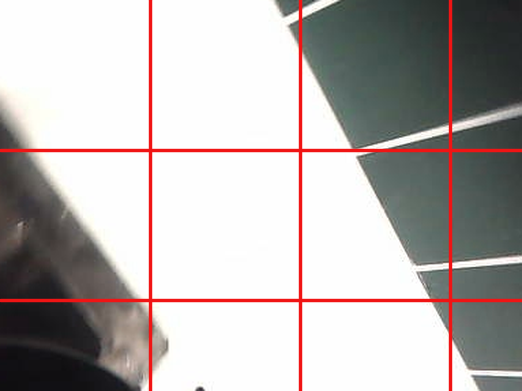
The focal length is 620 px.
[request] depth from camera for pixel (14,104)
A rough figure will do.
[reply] The depth of pixel (14,104) is 25 cm.
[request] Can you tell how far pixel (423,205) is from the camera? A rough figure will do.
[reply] The camera sees pixel (423,205) at a depth of 32 cm.
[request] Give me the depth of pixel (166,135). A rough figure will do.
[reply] The scene depth at pixel (166,135) is 31 cm.
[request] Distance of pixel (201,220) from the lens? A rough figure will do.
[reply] The scene depth at pixel (201,220) is 31 cm.
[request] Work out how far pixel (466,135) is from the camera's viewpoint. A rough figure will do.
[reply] Pixel (466,135) is at a depth of 29 cm.
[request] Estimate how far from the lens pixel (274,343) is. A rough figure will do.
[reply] From the viewpoint of this photo, pixel (274,343) is 34 cm away.
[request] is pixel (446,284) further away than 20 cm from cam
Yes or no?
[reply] Yes
